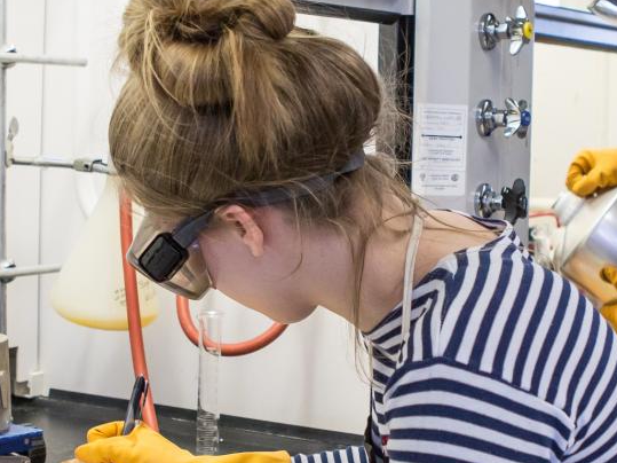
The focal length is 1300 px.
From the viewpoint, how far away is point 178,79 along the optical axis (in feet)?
3.18

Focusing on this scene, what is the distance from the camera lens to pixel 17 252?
85.0 inches

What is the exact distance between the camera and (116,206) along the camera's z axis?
1764 mm

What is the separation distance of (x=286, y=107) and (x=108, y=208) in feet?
2.83

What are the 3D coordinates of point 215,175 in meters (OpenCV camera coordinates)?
(-0.07, -0.04, 0.98)

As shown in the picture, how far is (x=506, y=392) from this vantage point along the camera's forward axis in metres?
0.90

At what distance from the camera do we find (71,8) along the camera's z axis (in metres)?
2.06

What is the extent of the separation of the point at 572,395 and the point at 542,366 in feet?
0.13

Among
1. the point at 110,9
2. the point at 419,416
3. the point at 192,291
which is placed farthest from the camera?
the point at 110,9

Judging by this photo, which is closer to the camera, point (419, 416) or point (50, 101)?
point (419, 416)

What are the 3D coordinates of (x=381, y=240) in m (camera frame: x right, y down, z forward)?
(0.06, 0.01, 1.02)

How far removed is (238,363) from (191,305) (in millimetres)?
132

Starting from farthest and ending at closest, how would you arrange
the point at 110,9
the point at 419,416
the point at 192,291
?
the point at 110,9, the point at 192,291, the point at 419,416

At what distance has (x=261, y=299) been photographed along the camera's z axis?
1.06 metres

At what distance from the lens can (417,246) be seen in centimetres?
100

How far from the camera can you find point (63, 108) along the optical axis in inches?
83.1

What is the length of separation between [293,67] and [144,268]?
0.20 m

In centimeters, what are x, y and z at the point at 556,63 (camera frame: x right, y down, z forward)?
(53, -36, 276)

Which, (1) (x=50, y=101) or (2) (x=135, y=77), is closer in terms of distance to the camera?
(2) (x=135, y=77)

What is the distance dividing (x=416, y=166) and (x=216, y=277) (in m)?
0.70

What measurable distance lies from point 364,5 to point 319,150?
0.76 m

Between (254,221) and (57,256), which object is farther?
(57,256)

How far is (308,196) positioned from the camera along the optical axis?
3.27ft
